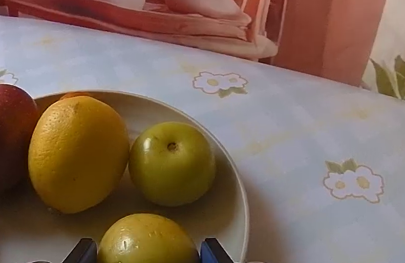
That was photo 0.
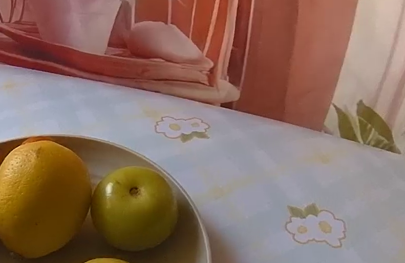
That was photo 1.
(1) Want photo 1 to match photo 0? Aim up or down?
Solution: down
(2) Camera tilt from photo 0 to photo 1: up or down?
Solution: up
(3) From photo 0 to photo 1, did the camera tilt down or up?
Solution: up
